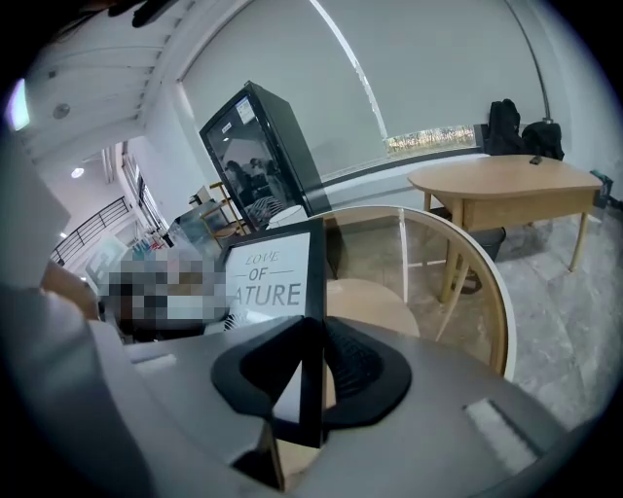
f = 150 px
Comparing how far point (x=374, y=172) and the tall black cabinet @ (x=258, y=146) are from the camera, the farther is point (x=374, y=172).
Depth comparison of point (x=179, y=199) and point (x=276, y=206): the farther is point (x=179, y=199).
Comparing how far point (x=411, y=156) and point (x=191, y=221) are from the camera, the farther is point (x=191, y=221).
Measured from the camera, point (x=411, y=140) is 32in away.
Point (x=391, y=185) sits 34in from the camera.
